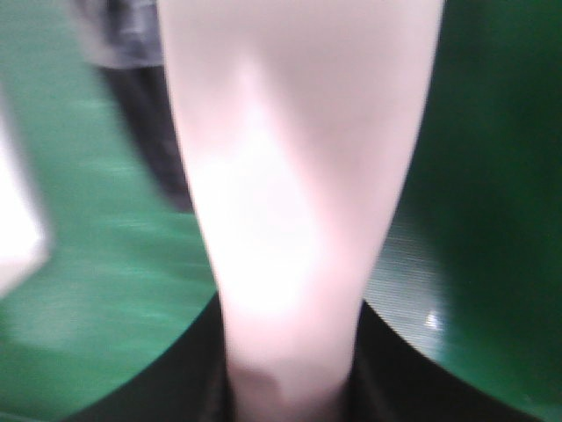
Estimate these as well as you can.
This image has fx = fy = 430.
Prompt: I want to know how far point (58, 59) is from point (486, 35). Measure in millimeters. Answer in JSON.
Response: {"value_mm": 118}

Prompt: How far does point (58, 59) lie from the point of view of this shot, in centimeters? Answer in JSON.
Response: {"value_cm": 12.6}

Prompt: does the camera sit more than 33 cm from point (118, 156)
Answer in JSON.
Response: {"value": false}

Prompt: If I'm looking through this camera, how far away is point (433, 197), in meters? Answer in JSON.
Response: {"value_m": 0.140}

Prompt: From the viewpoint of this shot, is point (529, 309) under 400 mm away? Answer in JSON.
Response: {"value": true}

